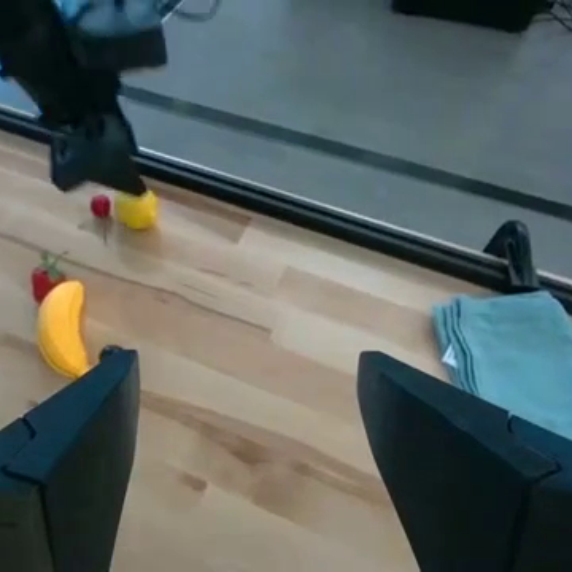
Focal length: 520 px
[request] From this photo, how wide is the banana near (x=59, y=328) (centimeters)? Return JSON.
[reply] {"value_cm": 3.4}
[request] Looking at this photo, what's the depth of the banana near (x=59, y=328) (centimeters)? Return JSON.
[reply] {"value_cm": 44.0}
